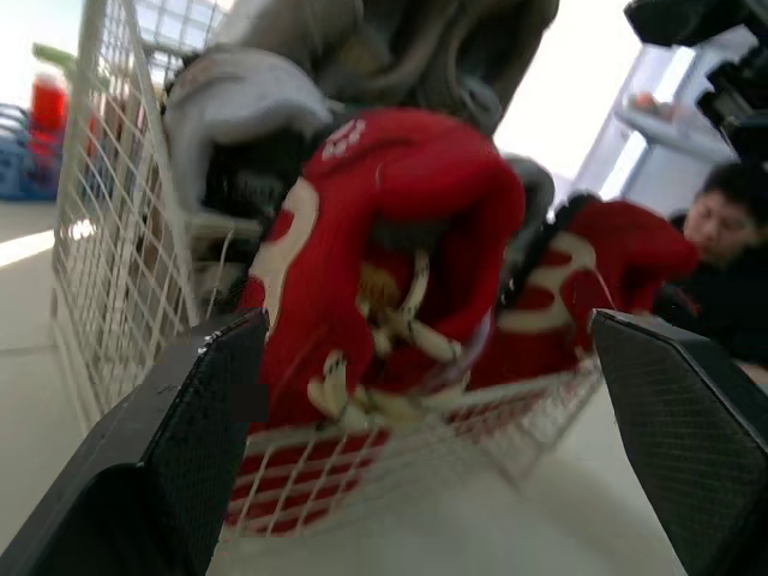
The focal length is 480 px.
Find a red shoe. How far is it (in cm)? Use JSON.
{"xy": [399, 167], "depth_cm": 13.2}
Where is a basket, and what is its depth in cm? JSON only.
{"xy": [105, 342], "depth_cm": 20.3}
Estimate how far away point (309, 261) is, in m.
0.128
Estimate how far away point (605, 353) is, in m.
0.098
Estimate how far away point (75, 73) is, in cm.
21.5
